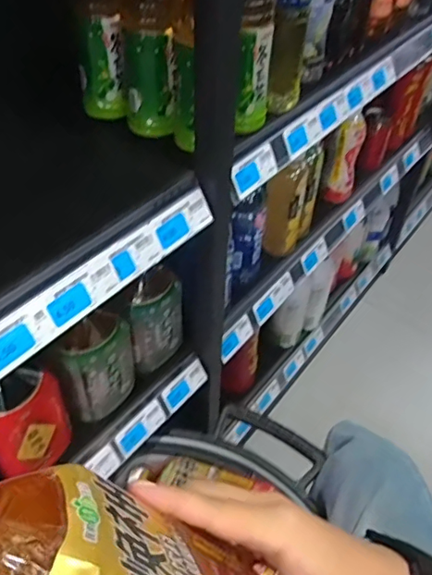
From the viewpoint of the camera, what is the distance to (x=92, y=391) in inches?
25.36

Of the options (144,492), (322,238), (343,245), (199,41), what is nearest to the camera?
(144,492)

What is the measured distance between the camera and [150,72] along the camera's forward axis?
584 mm

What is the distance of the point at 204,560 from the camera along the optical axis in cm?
27.0

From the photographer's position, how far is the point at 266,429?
82.4 centimetres

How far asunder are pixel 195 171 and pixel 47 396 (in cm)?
29.9

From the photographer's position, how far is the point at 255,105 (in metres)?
0.63

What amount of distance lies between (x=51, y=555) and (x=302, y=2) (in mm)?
614

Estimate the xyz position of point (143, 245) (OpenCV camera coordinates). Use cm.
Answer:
(-7.1, -4.1, 53.0)

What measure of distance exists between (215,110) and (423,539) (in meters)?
0.52

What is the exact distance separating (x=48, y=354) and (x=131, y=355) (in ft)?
0.42

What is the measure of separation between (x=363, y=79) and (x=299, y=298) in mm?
522

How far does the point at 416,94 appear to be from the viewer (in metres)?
1.19

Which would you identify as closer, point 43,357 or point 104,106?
point 43,357

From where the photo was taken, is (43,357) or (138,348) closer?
(43,357)

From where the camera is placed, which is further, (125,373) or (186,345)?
(186,345)

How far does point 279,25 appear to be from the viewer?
65.1cm

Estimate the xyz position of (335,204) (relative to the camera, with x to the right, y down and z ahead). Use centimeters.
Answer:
(24.1, -16.7, 108.5)

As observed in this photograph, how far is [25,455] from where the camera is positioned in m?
0.59

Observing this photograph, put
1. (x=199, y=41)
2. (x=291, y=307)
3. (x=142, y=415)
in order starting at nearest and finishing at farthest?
(x=199, y=41), (x=142, y=415), (x=291, y=307)

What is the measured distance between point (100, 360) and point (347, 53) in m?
0.59

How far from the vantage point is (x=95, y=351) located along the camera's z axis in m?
0.61

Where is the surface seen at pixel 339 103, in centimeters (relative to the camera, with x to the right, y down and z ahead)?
(17.5, -26.1, 76.8)
